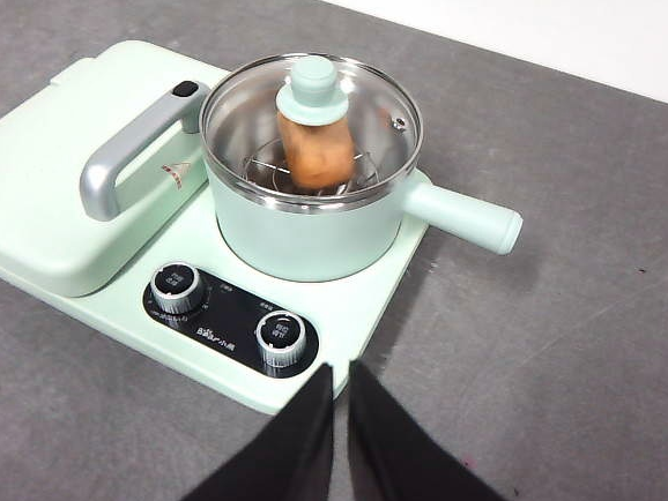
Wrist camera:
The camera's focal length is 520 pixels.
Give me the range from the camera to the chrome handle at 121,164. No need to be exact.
364 millimetres
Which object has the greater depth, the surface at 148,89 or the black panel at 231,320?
the surface at 148,89
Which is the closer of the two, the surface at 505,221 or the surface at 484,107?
the surface at 505,221
